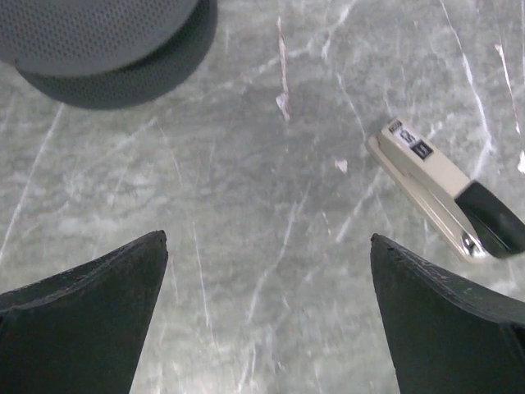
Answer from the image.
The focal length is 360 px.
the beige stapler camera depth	10.7 inches
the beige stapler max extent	5.5 inches
